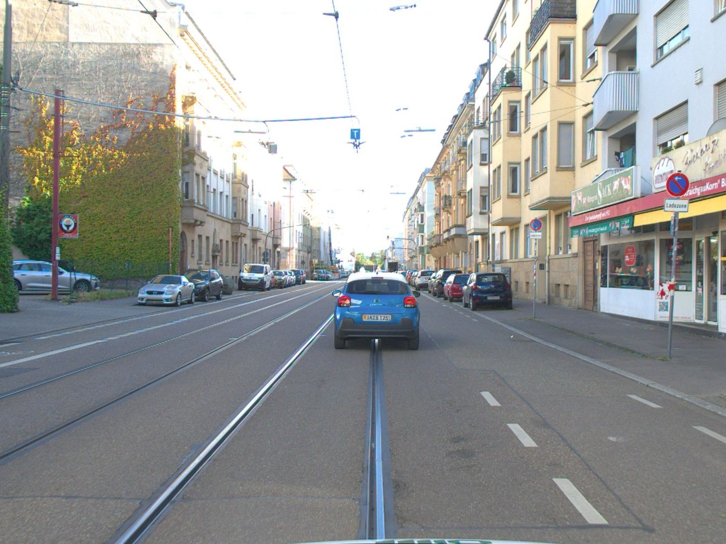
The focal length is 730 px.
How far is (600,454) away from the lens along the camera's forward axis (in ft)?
21.0

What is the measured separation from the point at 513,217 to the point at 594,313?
543 inches

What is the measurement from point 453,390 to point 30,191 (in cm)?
4198

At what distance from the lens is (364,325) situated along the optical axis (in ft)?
44.6

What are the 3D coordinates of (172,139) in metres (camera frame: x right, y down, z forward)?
(-11.75, -7.79, 45.74)

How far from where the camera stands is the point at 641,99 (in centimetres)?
2118

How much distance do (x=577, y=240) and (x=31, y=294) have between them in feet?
77.8

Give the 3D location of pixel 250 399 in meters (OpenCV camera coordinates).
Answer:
(-1.41, 1.53, 9.27)

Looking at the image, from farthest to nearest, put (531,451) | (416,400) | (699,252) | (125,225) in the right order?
(125,225) > (699,252) > (416,400) > (531,451)

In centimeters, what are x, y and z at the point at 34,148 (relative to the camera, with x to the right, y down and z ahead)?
(-2013, -727, 4587)

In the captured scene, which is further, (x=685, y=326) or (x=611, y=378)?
(x=685, y=326)

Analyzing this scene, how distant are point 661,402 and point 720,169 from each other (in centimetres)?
682

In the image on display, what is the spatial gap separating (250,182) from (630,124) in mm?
53602

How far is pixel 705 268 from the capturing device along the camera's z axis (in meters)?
18.5

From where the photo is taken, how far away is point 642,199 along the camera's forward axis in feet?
61.0

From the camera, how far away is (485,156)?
50.1 meters

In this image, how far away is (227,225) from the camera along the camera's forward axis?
199ft

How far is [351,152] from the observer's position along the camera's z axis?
23489 mm

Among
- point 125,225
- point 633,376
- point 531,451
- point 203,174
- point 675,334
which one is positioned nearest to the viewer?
point 531,451

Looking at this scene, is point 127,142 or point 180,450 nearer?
point 180,450

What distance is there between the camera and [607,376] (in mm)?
11489

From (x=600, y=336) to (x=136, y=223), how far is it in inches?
1356

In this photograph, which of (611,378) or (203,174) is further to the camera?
(203,174)
